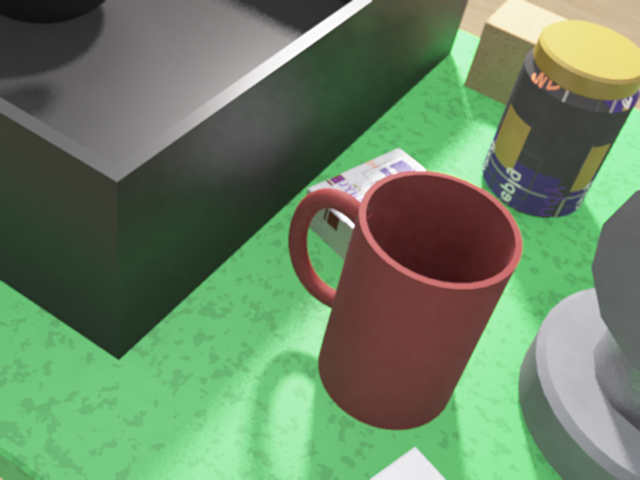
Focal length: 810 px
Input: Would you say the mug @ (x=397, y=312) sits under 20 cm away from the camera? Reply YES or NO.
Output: NO
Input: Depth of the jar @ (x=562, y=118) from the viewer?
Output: Maybe 47.9 cm.
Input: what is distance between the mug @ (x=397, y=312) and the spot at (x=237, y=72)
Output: Around 30.7 cm.
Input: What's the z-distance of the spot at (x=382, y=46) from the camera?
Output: The depth is 51.5 cm.
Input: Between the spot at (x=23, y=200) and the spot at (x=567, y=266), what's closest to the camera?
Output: Should be the spot at (x=23, y=200).
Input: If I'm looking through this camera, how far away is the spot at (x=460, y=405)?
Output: Roughly 42.1 cm.
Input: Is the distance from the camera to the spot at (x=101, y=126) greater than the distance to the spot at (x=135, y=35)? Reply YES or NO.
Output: NO
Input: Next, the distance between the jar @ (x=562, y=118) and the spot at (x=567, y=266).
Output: ~9.5 cm
